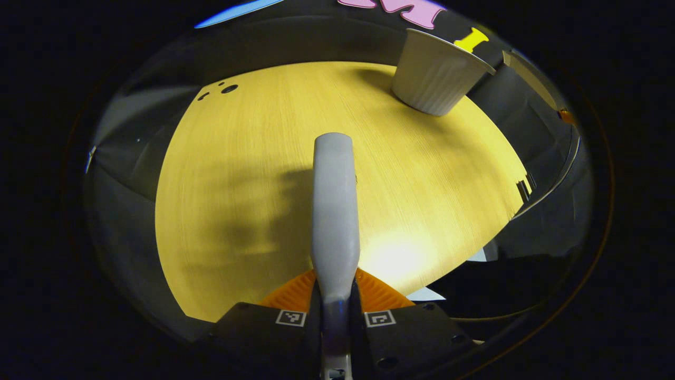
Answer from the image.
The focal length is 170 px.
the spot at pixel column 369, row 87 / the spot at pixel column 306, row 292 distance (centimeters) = 46.7
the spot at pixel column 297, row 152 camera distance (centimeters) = 24.3
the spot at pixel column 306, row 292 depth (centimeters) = 9.7
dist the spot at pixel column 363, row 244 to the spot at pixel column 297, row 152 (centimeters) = 17.5
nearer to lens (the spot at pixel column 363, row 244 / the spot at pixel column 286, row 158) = spot at pixel column 363, row 244
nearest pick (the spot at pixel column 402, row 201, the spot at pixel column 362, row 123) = spot at pixel column 402, row 201
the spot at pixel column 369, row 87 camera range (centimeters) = 34.6
